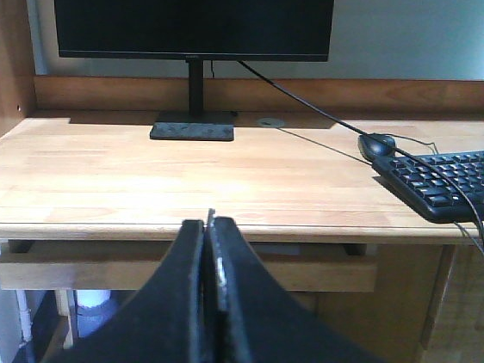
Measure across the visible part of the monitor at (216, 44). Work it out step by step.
Real size ≈ 53.0 cm
Opposite edges: (58, 44), (329, 44)
Size in the image = 329 - 58 = 271 px
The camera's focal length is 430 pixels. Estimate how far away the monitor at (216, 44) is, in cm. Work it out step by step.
Depth = focal length × real size / size in the image = 430 × 53.0 / 271 = 84.1 cm
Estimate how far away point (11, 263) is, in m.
0.595
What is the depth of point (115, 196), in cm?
63.7
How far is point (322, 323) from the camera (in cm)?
7.0
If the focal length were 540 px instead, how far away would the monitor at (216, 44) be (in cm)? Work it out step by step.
Depth = focal length × real size / size in the image = 540 × 53.0 / 271 = 105.6 cm
